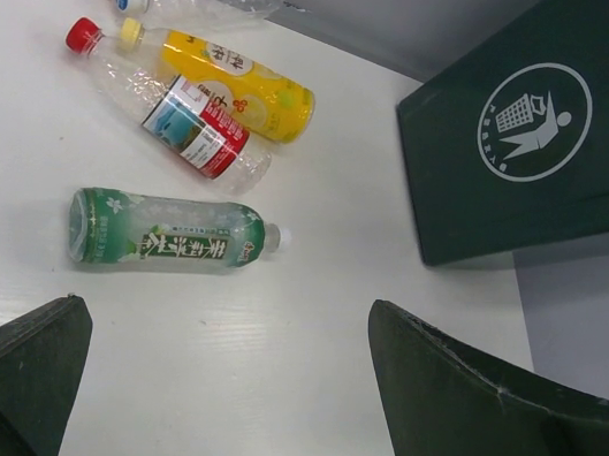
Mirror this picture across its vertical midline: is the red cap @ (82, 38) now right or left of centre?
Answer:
right
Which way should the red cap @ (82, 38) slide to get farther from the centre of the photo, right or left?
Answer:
left
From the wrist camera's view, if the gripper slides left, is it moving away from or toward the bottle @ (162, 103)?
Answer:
toward
